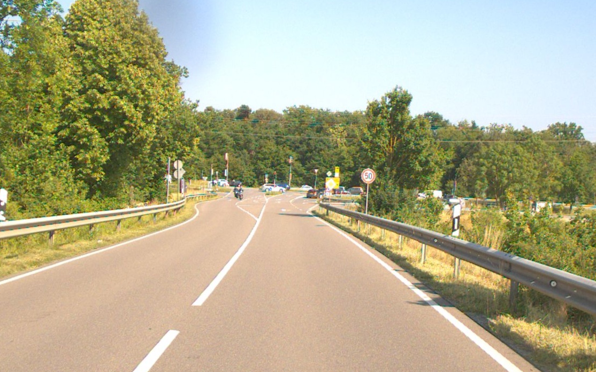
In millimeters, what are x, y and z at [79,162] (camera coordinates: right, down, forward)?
(-8854, -901, 35207)

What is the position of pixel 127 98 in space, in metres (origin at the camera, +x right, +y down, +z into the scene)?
(-7.09, -3.46, 35.99)

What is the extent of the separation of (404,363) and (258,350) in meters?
1.41

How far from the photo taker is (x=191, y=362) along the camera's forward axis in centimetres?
766

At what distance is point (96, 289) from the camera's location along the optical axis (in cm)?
1301

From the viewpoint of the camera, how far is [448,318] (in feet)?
34.1

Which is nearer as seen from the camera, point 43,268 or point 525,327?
point 525,327

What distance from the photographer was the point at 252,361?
782 centimetres

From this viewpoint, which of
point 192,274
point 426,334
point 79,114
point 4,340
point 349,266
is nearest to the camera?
point 4,340

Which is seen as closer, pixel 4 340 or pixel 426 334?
pixel 4 340

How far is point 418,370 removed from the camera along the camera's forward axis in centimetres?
733

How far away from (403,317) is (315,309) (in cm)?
126

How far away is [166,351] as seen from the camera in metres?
8.23

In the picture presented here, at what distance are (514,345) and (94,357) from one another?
4114 millimetres

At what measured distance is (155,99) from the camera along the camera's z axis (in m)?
36.7

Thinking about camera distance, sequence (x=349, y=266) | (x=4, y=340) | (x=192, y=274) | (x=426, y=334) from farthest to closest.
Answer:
(x=349, y=266) → (x=192, y=274) → (x=426, y=334) → (x=4, y=340)

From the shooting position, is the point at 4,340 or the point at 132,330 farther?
the point at 132,330

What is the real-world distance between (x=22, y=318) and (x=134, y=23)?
1178 inches

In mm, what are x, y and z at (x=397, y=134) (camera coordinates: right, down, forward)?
(5713, -2791, 49483)

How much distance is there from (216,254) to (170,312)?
980 cm

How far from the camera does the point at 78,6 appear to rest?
123 ft

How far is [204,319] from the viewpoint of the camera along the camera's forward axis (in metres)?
10.2

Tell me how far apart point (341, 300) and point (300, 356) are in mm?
4120
